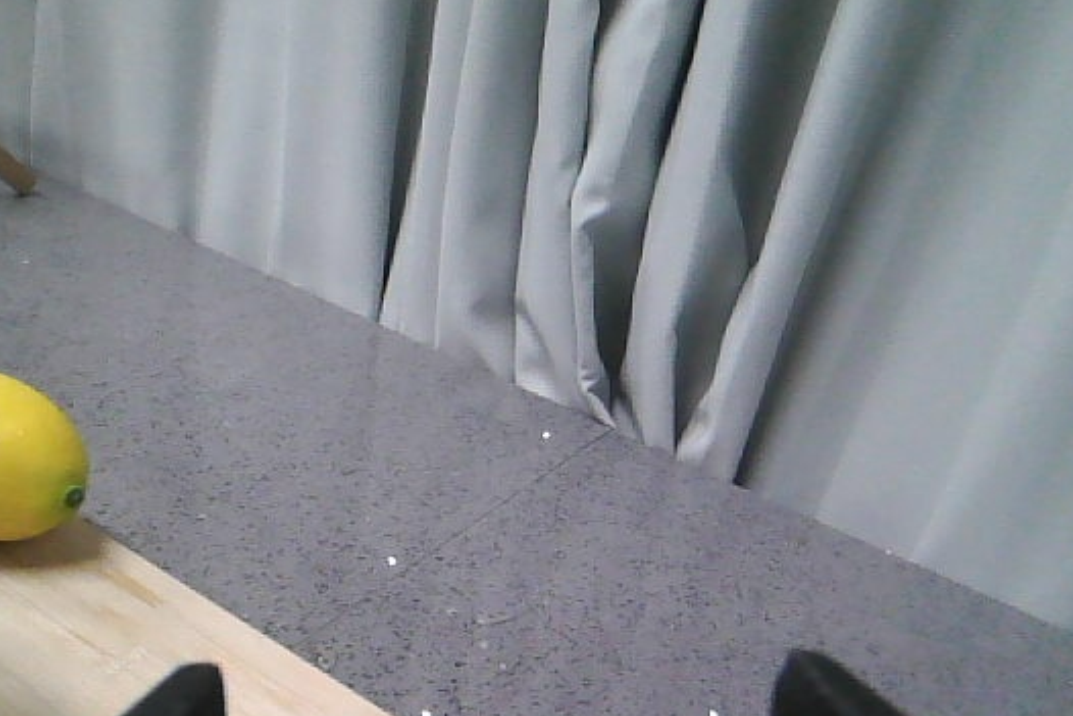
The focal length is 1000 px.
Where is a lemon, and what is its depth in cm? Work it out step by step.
Position in the image: (5, 478)
Opposite edges: (2, 374), (2, 539)
Apparent span = 539 - 374 = 165 px
Actual span ≈ 6.5 cm
Distance = focal length × actual span / apparent span = 1000 × 6.5 / 165 = 39.4 cm
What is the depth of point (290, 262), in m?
0.766
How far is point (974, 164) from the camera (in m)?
0.533
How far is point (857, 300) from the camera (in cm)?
59.0
